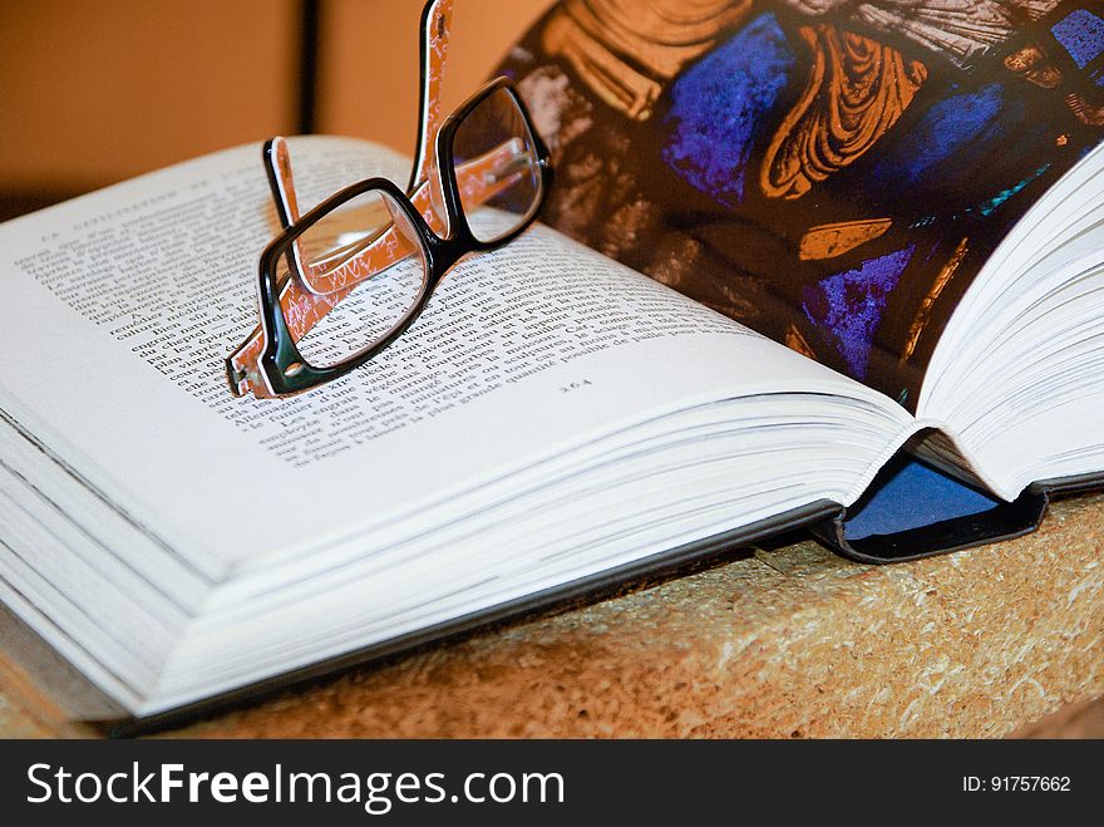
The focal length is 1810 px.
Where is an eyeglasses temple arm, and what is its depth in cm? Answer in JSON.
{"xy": [281, 180], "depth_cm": 37.2}
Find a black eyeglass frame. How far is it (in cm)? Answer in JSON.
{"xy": [432, 245], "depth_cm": 35.9}
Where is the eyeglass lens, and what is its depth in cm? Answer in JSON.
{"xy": [368, 262], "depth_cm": 36.8}
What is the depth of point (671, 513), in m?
0.313
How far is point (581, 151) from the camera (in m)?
0.416
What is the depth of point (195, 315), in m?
0.355
